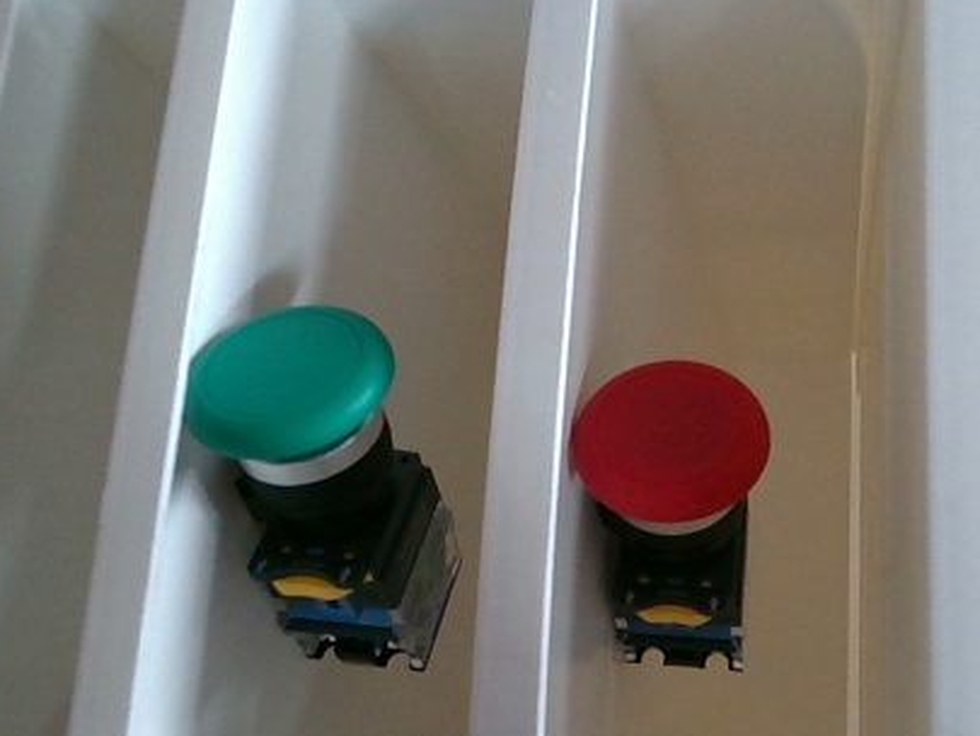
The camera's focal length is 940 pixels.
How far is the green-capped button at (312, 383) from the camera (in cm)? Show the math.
Actual span ≈ 3.5 cm
Endpoints: (189, 383), (390, 383)
Span in the image = 390 − 189 = 201 px
Distance = focal length × actual span ÷ span in the image = 940 × 3.5 ÷ 201 = 16.4 cm
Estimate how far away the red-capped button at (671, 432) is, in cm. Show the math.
Actual span ≈ 3.2 cm
Endpoints: (671, 361), (671, 521)
Span in the image = 521 − 361 = 160 px
Distance = focal length × actual span ÷ span in the image = 940 × 3.2 ÷ 160 = 18.8 cm
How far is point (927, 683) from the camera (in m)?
0.132
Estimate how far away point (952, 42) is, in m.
0.150
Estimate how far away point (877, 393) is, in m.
0.160
